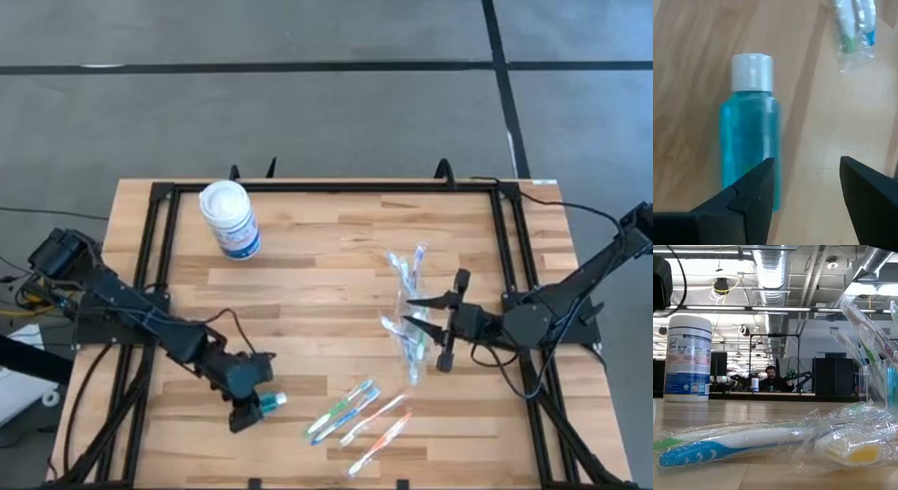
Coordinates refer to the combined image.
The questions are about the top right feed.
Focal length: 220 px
**Question:** Is the teal tube at 749,145 at a distance of less than 80mm from the tips of the gripper fingers? Answer yes or no.
**Answer:** yes

